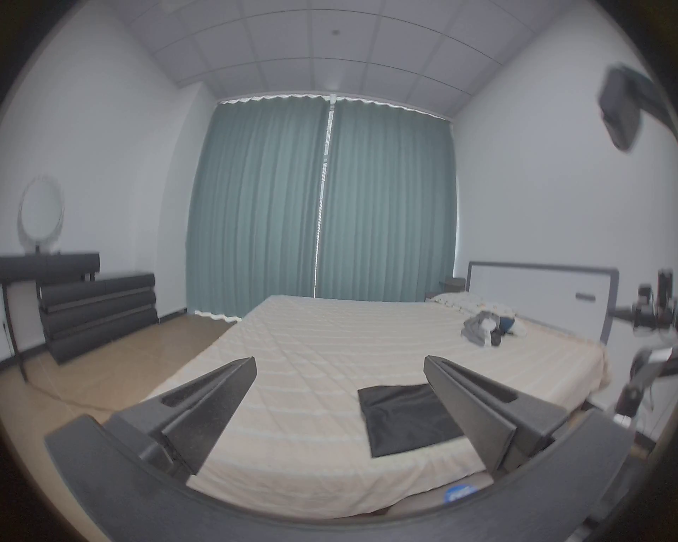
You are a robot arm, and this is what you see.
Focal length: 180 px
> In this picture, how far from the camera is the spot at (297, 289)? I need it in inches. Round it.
Around 78 inches.
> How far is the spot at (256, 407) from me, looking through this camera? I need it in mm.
Around 356 millimetres.
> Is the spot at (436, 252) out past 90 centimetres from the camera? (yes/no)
Yes.
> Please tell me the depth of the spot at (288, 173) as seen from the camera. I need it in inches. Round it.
Around 74 inches.
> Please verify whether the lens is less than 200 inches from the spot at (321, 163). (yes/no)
Yes.
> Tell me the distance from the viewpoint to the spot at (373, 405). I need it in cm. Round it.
Around 38 centimetres.
